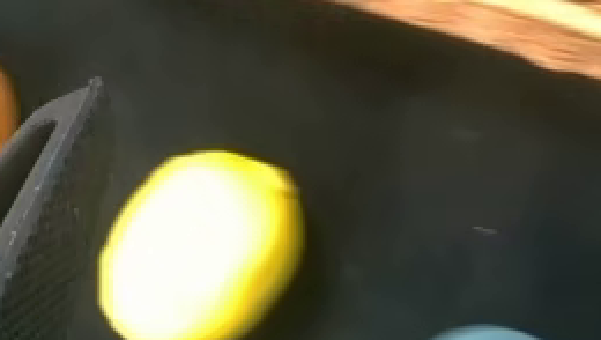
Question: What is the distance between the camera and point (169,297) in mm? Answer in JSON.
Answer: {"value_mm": 261}

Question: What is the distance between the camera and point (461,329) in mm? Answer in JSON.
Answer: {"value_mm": 299}

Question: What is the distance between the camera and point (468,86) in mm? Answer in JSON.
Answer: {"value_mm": 303}

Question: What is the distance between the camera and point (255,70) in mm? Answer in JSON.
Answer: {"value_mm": 316}

